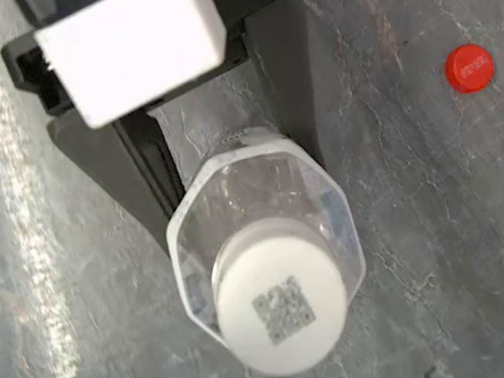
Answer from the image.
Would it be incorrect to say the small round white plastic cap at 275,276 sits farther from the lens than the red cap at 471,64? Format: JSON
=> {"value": "yes"}
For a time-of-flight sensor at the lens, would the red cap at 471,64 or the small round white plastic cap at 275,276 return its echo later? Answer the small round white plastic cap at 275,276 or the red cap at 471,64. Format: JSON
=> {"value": "the red cap"}
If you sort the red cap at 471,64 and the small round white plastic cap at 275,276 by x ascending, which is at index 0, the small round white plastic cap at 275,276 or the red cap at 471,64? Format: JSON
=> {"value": "the small round white plastic cap"}
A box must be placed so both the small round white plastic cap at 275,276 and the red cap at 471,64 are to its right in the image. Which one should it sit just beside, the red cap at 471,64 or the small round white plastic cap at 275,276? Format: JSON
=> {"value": "the small round white plastic cap"}
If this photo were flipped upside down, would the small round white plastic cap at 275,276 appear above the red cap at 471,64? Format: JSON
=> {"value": "yes"}
